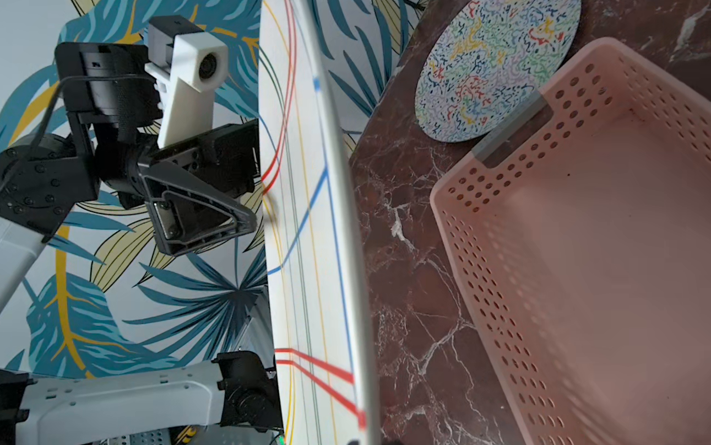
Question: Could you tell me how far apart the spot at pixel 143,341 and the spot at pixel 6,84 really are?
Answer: About 17.7 in.

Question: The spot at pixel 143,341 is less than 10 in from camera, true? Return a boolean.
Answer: false

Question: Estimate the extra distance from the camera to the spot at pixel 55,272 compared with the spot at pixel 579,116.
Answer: Around 10.9 in deeper.

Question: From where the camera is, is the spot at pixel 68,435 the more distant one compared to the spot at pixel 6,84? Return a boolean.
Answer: false

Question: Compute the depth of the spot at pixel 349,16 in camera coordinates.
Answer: Estimated at 29.4 in.

